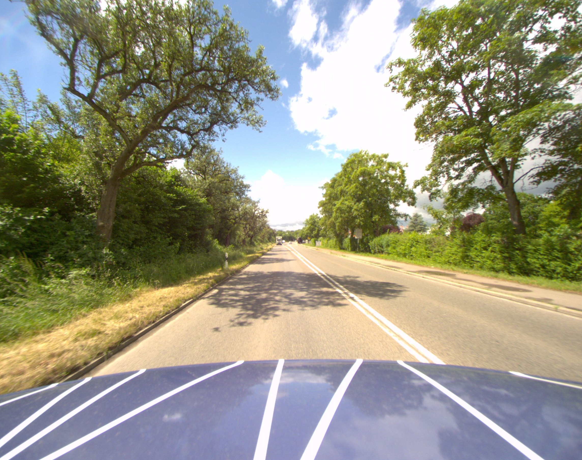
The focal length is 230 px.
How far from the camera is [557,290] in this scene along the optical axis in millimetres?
7500

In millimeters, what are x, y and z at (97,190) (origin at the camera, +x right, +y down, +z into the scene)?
(-7011, -1409, 8155)

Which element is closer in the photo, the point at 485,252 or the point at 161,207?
the point at 485,252

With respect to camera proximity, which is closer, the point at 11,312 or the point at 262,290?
the point at 11,312

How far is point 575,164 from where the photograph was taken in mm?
10312

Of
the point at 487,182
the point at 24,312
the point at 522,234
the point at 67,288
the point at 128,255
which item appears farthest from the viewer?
the point at 487,182

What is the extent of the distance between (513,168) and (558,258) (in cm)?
418

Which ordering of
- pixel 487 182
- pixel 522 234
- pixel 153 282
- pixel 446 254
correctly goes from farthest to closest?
pixel 446 254
pixel 487 182
pixel 522 234
pixel 153 282

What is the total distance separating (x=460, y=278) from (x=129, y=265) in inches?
564

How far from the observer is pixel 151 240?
12.1m

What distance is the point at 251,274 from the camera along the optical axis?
12.3 m

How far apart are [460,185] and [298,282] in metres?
12.1

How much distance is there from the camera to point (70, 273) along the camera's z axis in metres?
6.31

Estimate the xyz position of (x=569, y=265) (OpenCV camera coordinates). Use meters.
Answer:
(9.66, 1.25, 8.41)

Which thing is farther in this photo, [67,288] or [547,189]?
[547,189]

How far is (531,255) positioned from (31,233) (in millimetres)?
17876

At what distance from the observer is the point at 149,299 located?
6780mm

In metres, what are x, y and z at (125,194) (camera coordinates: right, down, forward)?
(-7.87, -1.68, 10.69)

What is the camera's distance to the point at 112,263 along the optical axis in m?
7.76

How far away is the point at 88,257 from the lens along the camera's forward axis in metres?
6.83

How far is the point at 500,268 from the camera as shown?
35.7ft

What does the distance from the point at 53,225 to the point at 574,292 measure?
17308mm

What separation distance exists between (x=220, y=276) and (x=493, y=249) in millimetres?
12913
